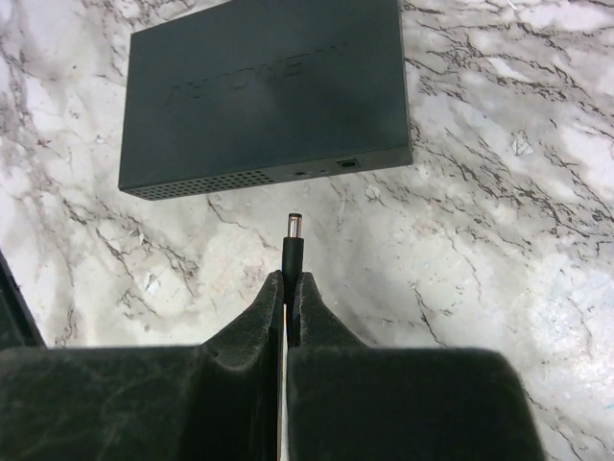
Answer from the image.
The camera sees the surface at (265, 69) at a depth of 18.8cm.
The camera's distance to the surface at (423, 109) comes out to 18.3cm.
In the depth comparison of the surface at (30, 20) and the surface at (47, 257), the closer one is the surface at (47, 257).
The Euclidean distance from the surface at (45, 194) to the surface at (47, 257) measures 4.7cm.
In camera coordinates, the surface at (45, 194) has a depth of 26.7cm.
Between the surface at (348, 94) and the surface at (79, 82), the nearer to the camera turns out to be the surface at (348, 94).
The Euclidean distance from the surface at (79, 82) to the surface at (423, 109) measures 25.0cm.
